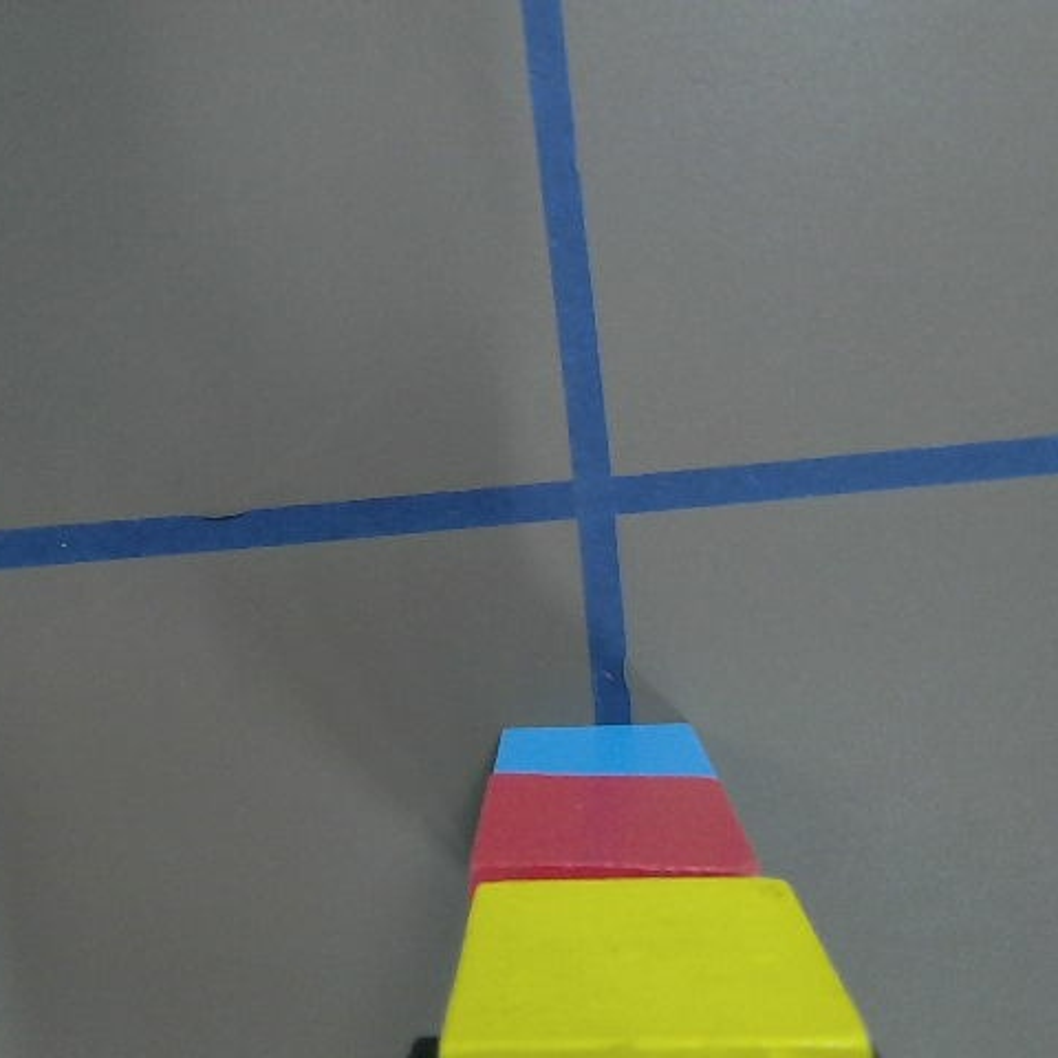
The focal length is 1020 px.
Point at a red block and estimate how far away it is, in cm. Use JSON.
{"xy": [613, 829], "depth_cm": 20.1}
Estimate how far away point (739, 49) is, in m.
0.26
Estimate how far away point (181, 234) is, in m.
0.26
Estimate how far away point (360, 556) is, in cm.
26.7
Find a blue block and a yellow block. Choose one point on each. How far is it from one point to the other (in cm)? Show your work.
Blue block: at (609, 754), depth: about 24.5 cm
Yellow block: at (644, 970), depth: about 14.6 cm
Difference in the image plane: about 0.9 cm
Depth difference = 24.5 - 14.6 = 9.9 cm
Distance = sqrt(difference in the image plane^2 + depth difference^2) = sqrt(0.9^2 + 9.9^2) = 9.9 cm
